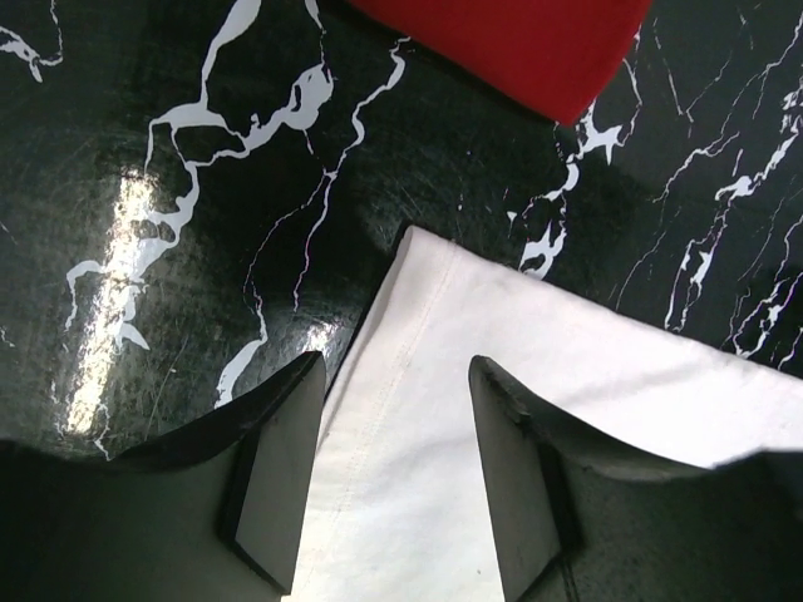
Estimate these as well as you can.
Give the distance from the end effector fingertips to the cloth at (397,521). Around 10.5 centimeters.
